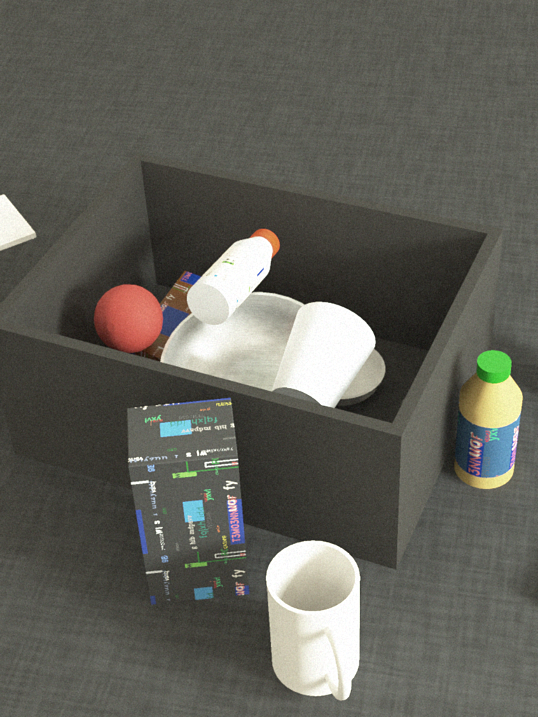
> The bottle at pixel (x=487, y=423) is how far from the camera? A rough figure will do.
117 centimetres
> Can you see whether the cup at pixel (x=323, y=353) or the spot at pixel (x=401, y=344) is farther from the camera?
the spot at pixel (x=401, y=344)
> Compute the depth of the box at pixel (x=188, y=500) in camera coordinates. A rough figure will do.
106 centimetres
